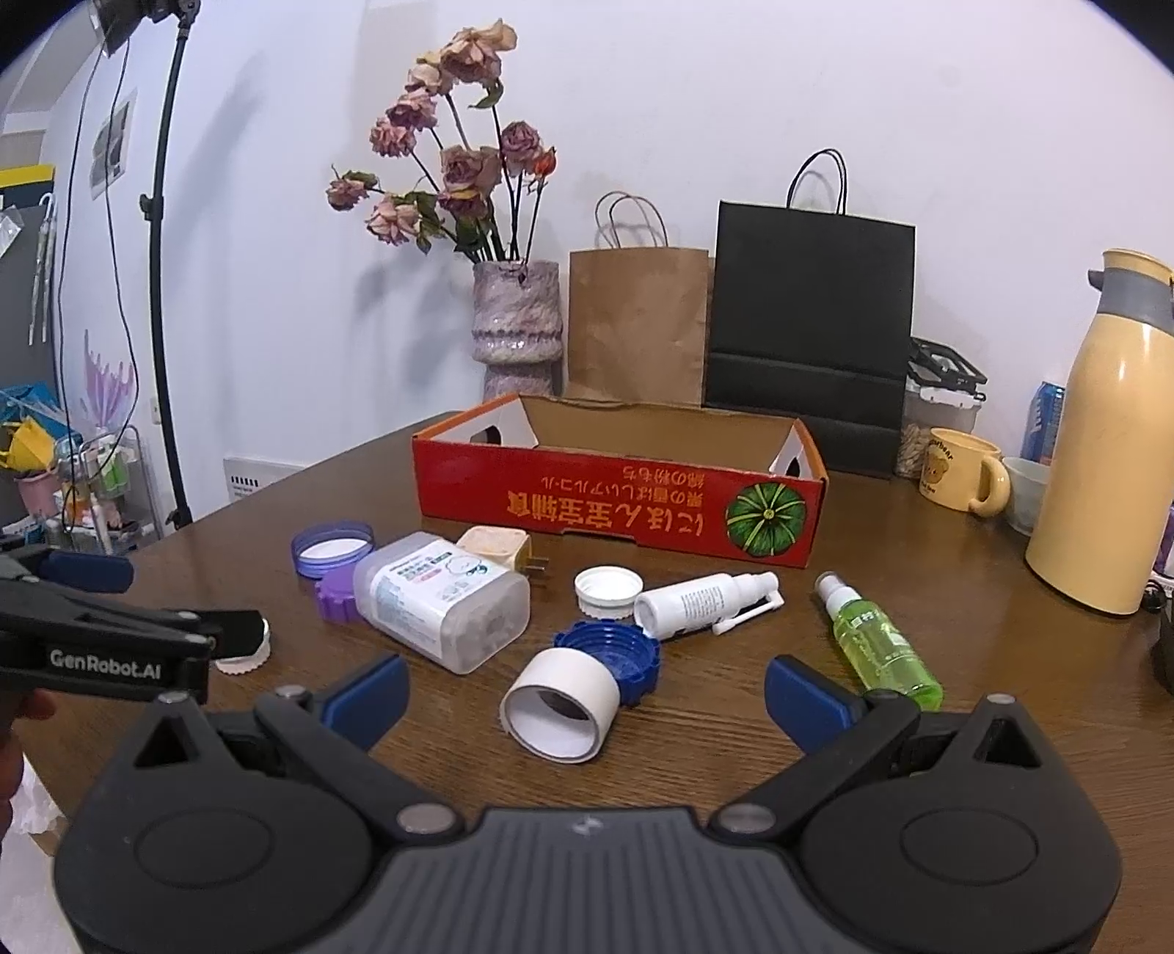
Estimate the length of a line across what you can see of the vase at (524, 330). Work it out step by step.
Physical size ≈ 12.6 cm
Edges: (472, 330), (562, 330)
Apparent size = 562 - 472 = 90 px
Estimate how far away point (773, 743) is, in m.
0.229
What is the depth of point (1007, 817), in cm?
4.5
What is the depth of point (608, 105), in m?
0.638
